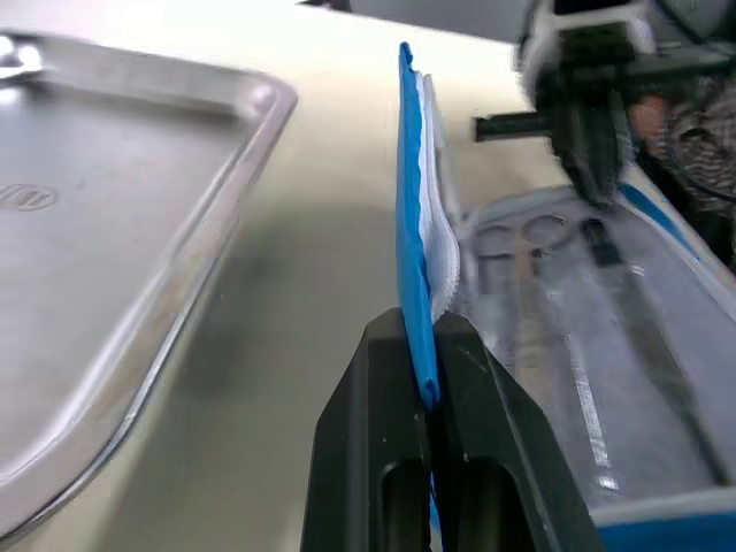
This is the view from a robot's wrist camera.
**Question:** Compare the depth of the spot at pixel 467,359 and the spot at pixel 15,259; which is closer to the camera?
**Answer:** the spot at pixel 467,359

**Question:** Please tell me the depth of the spot at pixel 403,420 as seen from the camera. Give it in millimetres.
**Answer:** 60 mm

**Question:** As seen in the photo, which lies farther from the camera: the spot at pixel 215,317 or the spot at pixel 160,380?
**Answer:** the spot at pixel 215,317

**Question:** Camera-to-spot at pixel 255,346 range (millimetres)?
**Answer:** 158 mm

**Question:** Is the spot at pixel 656,419 nearer than 75 mm to the camera or not?
**Answer:** no

